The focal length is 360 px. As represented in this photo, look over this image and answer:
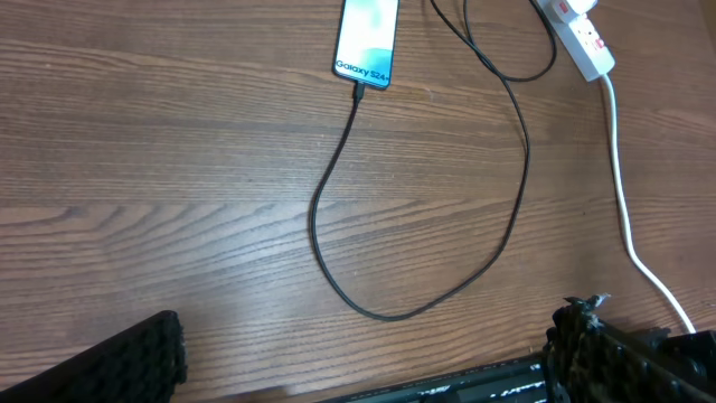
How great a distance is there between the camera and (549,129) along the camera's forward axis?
559mm

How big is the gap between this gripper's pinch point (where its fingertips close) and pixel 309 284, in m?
0.30

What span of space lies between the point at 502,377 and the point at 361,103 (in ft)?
1.21

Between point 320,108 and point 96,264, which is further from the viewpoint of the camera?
point 320,108

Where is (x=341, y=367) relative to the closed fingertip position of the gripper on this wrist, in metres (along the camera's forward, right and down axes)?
(0.283, -0.017, 0.139)

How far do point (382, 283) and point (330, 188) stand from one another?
0.12m

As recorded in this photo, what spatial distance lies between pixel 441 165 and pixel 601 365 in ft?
1.35

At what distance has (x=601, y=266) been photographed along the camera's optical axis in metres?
0.54

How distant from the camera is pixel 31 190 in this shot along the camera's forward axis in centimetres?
31.9

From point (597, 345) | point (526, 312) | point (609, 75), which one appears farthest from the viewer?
point (609, 75)

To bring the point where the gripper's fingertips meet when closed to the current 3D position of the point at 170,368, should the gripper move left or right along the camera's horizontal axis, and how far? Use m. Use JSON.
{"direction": "left", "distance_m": 0.042}

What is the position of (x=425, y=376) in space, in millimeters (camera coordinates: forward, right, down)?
(407, 75, 196)

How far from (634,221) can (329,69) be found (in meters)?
0.54

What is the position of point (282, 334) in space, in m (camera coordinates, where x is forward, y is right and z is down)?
(0.365, -0.077, 0.133)

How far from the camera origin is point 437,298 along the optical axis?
433mm

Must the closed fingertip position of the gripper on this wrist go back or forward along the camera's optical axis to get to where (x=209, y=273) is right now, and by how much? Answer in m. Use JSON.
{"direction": "forward", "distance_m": 0.258}

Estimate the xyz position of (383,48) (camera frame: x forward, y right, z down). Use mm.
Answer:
(472, 32, -200)

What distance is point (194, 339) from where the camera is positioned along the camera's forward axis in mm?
338

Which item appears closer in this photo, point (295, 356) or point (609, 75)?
point (295, 356)

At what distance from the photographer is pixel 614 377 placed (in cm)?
7.1

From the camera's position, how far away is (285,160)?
0.40 metres

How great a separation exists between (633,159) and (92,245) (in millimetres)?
777

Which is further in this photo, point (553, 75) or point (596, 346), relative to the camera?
point (553, 75)

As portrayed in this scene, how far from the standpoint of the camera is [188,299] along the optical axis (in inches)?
13.51

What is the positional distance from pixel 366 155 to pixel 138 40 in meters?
0.27

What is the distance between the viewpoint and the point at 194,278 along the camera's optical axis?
0.35m

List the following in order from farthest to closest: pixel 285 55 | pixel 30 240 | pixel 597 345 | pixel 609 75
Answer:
pixel 609 75, pixel 285 55, pixel 30 240, pixel 597 345
